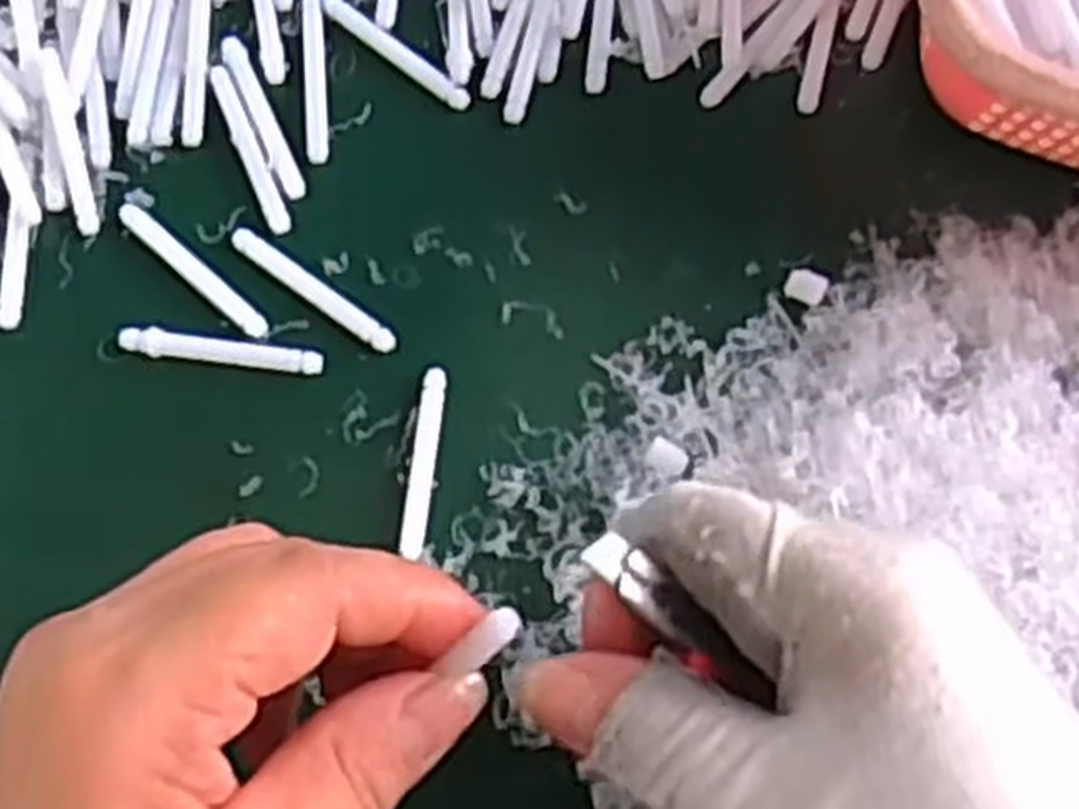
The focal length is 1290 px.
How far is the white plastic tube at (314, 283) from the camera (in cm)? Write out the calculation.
Edges: (232, 232), (395, 350)
Physical size ≈ 6.0 cm
Apparent size = sqrt((395 - 232)^2 + (350 - 232)^2) = 201 px
Depth = focal length * physical size / apparent size = 1290 * 6.0 / 201 = 38.5 cm
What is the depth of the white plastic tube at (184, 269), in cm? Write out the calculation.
Edges: (120, 205), (267, 337)
Physical size ≈ 5.9 cm
Apparent size = sqrt((267 - 120)^2 + (337 - 205)^2) = 198 px
Depth = focal length * physical size / apparent size = 1290 * 5.9 / 198 = 38.4 cm
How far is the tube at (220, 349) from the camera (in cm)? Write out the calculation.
Edges: (117, 339), (324, 362)
Physical size ≈ 6.1 cm
Apparent size = sqrt((324 - 117)^2 + (362 - 339)^2) = 208 px
Depth = focal length * physical size / apparent size = 1290 * 6.1 / 208 = 37.8 cm
